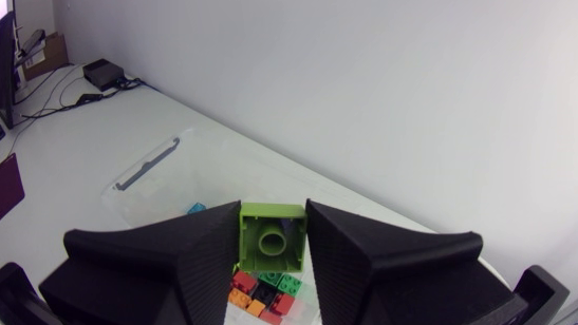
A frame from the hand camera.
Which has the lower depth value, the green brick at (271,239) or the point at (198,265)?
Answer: the point at (198,265)
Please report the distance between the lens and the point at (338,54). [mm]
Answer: 405 mm
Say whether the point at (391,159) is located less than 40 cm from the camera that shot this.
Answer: no
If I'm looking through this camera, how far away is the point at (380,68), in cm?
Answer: 38.3 cm
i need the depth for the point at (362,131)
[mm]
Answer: 474 mm
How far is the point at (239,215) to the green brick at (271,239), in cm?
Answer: 2.2 cm
